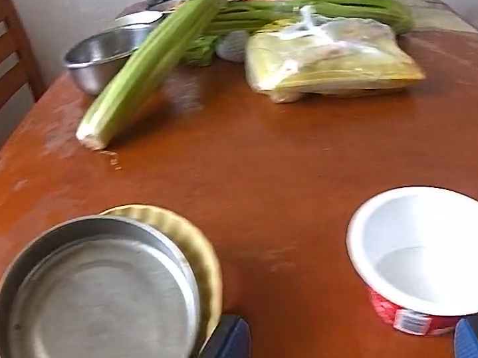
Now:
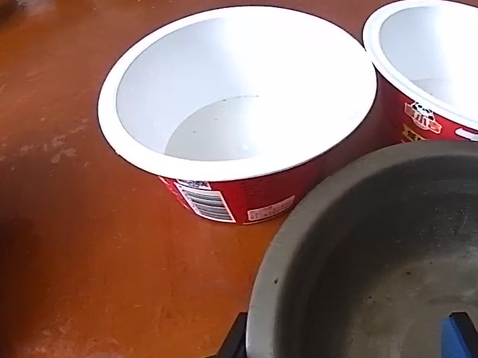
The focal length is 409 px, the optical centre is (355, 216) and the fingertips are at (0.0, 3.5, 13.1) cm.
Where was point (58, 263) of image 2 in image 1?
[291, 346]
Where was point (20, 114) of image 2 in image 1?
[226, 221]
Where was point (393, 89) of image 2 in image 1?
out of view
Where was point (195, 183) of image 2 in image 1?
[416, 312]
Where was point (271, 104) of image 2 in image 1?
[442, 258]
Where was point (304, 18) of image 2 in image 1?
[469, 203]
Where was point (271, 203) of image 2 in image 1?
[448, 326]
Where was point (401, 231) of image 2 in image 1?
out of view
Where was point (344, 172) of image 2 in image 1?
out of view
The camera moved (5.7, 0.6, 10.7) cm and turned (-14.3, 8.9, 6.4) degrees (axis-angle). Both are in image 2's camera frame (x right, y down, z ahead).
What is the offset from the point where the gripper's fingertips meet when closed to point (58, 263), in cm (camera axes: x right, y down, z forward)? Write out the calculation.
Match in image 1: (291, 346)
Lens distortion: too large to triangulate
Depth ≈ 14.5 cm
Right of the camera ≈ -13.1 cm
Down from the camera ≈ 2.1 cm
From the fingertips = (right, down, depth) − fingertips = (-13.1, 2.1, 14.5) − (0.0, 3.5, 13.1) = (-13.1, -1.4, 1.4) cm
Between the fingers? no
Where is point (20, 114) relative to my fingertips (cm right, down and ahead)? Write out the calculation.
Match in image 1: (226, 221)
Lens distortion: too large to triangulate
Depth ≈ 19.0 cm
Right of the camera ≈ -21.4 cm
Down from the camera ≈ -6.5 cm
From the fingertips = (right, down, depth) − fingertips = (-21.4, -6.5, 19.0) − (0.0, 3.5, 13.1) = (-21.4, -10.0, 5.9) cm
Between the fingers? no
